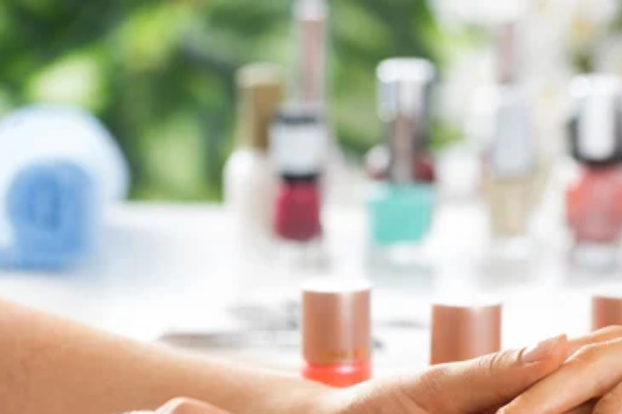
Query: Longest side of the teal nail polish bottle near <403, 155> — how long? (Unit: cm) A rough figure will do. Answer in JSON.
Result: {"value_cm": 8}
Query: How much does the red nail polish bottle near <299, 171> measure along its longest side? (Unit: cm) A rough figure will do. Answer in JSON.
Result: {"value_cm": 6}
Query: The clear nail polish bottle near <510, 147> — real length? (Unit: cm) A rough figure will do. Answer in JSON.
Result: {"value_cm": 10}
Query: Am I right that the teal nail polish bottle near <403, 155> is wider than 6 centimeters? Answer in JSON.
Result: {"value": false}
